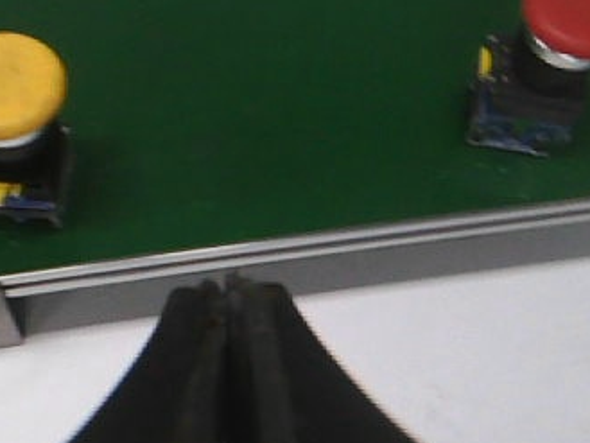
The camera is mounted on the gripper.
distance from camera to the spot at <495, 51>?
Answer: 33.4 cm.
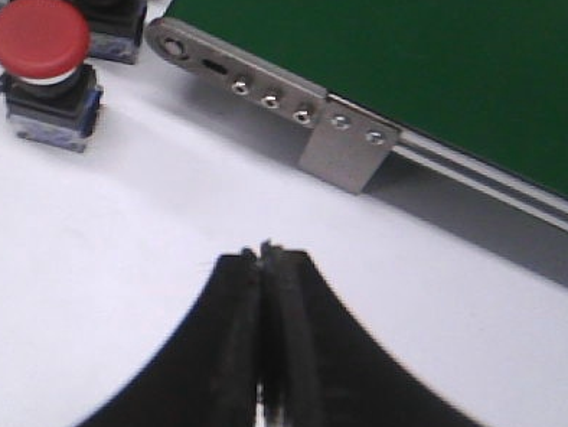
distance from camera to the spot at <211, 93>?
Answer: 35.8 cm.
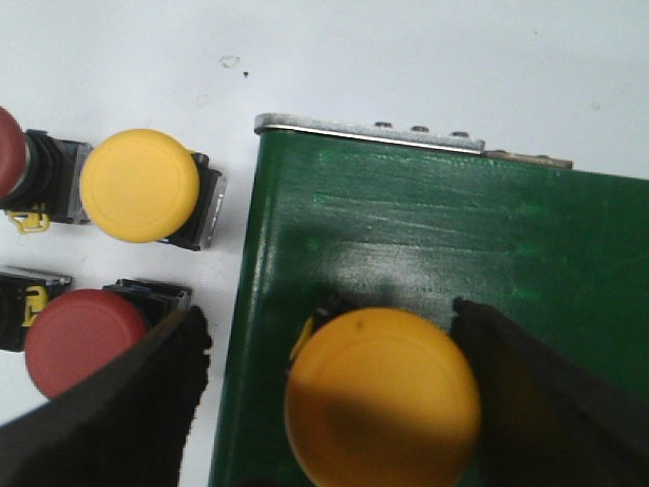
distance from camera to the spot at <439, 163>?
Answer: 18.0 cm.
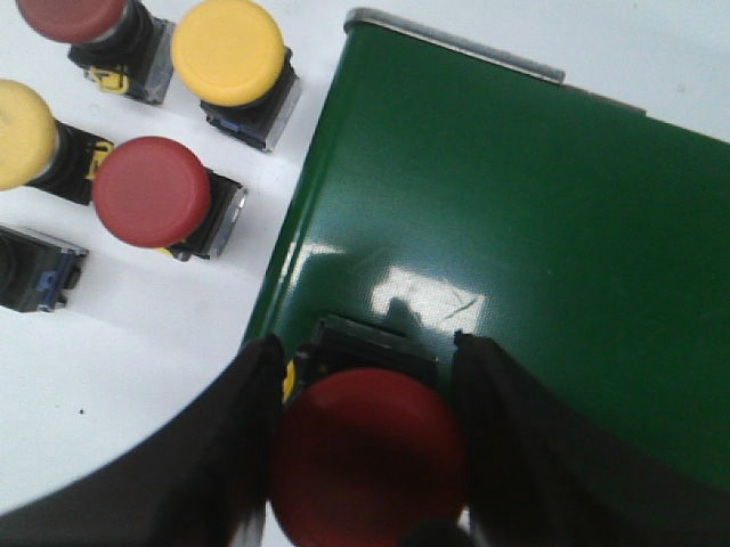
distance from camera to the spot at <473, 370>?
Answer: 11.3 cm.
